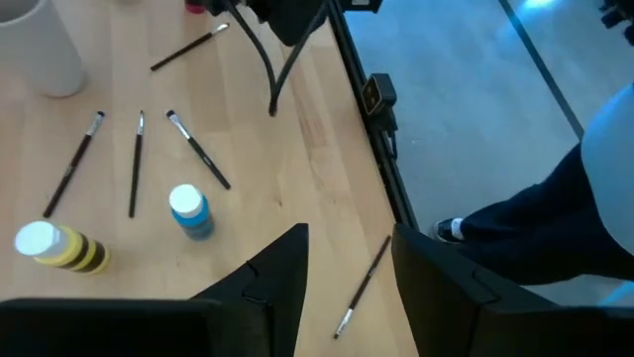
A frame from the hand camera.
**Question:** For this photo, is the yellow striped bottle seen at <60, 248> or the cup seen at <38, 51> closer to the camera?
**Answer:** yellow striped bottle

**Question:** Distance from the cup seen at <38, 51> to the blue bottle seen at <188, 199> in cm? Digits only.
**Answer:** 23.2

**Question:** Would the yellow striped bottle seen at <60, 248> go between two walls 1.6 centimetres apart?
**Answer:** Nope.

